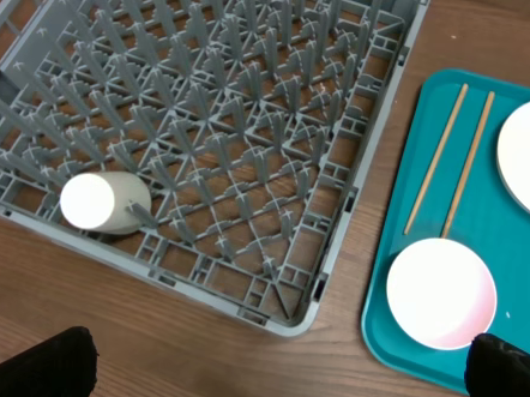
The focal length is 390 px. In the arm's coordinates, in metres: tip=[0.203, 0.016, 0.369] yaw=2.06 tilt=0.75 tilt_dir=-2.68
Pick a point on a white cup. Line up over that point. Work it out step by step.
White cup: pixel (98, 193)
Where the gripper would land: (272, 336)
Error right in the image ≈ -0.178 m
Error up in the image ≈ 0.136 m
Image right, in the arm's axes = (cos(yaw), sin(yaw)) = (cos(2.06), sin(2.06)) = (-0.470, 0.883)
Image up, in the arm's axes = (-sin(yaw), cos(yaw)) = (-0.883, -0.470)
Move = error right × image right + error up × image up = -0.178 × (-0.470, 0.883) + 0.136 × (-0.883, -0.470) = (-0.036, -0.221) m
Goal = tip + move = (0.203, 0.016) + (-0.036, -0.221) = (0.167, -0.205) m
Distance to move = √((-0.036)² + (-0.221)²) = 0.224 m
Lined up before the move (within 0.02 m)? 0.224 ≥ 0.02, so no
